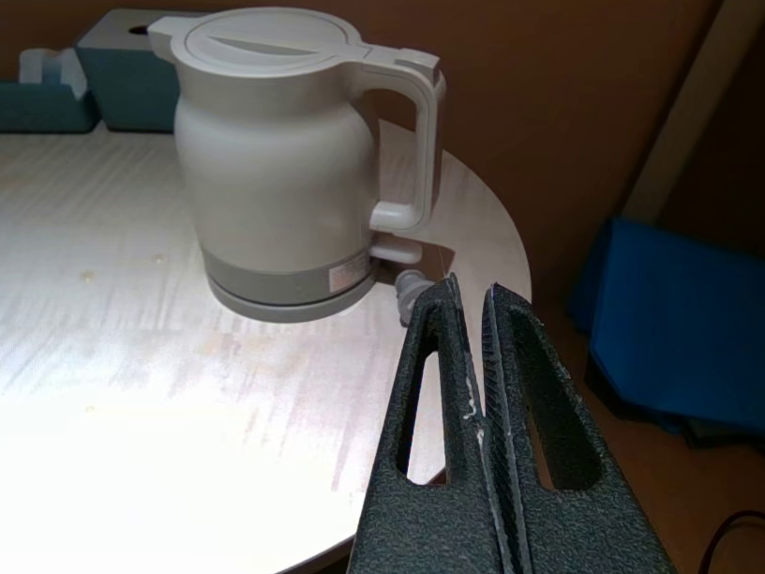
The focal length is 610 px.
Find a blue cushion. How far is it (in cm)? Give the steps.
Pixel: (697, 310)
Endpoints: (669, 412), (717, 249)
Span in the image = sqrt((717 - 669)^2 + (412 - 249)^2) = 170 px
True span ≈ 22.3 cm
Distance from the camera = focal length * true span / span in the image = 610 * 22.3 / 170 = 80.0 cm
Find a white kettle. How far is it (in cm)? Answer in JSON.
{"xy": [280, 69], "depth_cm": 33.6}
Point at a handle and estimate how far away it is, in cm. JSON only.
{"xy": [401, 71], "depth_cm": 35.9}
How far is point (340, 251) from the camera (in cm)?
41.9
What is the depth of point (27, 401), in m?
0.395
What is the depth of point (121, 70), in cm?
58.7
